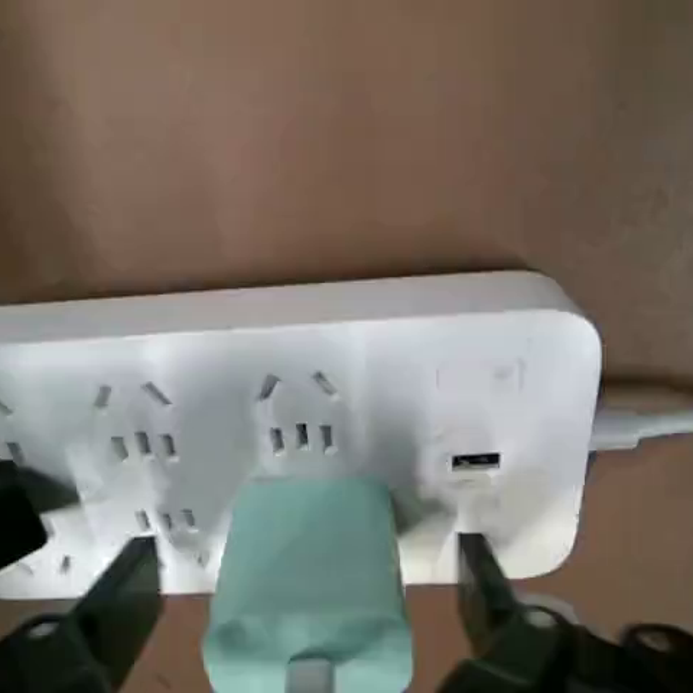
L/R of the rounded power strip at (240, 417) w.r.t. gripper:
left
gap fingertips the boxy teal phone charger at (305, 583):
39 millimetres
